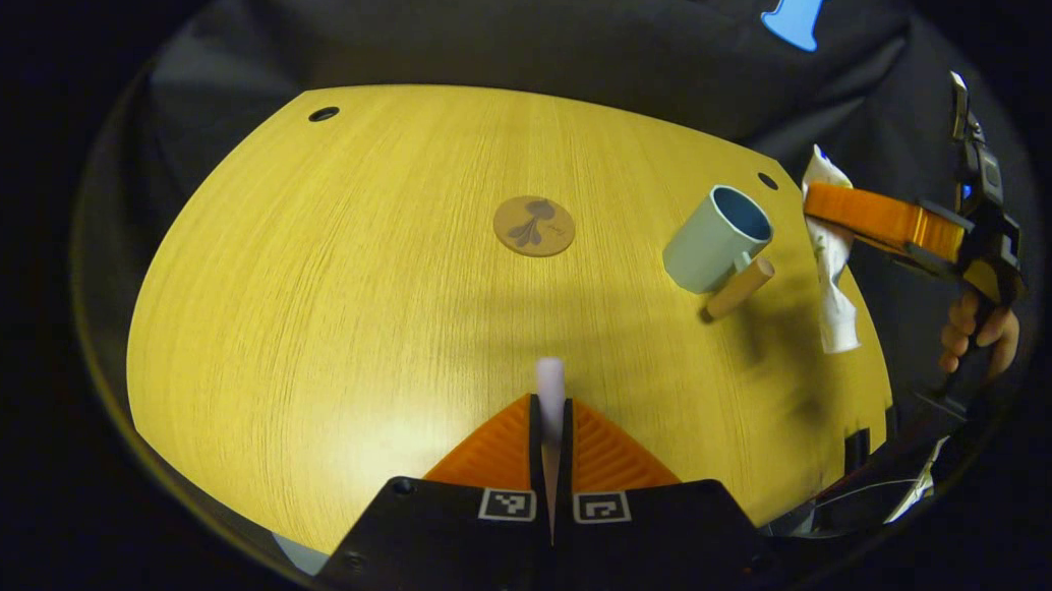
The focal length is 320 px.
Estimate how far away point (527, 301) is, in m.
0.238
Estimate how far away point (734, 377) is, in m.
0.233
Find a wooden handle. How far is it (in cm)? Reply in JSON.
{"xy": [739, 288], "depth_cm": 21.3}
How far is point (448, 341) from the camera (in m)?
0.204
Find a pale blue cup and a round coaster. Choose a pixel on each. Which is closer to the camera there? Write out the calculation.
Pale blue cup: pixel (717, 240), depth ≈ 22.7 cm
Round coaster: pixel (533, 225), depth ≈ 28.0 cm
Depths: 22.7 < 28.0
Answer: pale blue cup
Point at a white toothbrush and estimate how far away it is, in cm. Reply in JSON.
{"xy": [548, 378], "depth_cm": 13.7}
